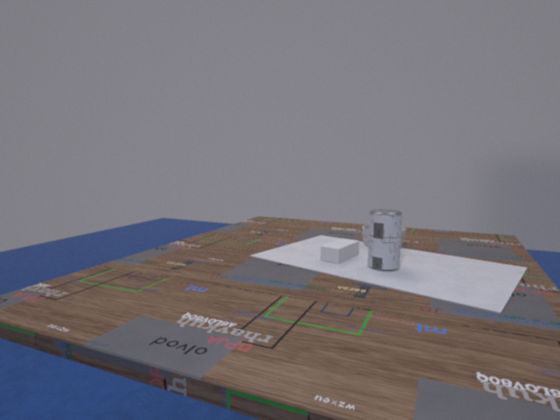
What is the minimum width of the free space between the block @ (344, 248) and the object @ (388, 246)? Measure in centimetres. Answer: 5.5
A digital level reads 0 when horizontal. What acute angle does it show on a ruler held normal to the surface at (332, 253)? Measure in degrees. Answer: 1
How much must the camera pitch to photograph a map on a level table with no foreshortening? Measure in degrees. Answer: 82
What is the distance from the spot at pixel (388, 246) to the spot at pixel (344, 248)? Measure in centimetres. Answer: 11.0
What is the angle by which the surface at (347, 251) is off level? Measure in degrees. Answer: 89
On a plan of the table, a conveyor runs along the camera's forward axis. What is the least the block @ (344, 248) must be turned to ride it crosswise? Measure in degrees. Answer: 53
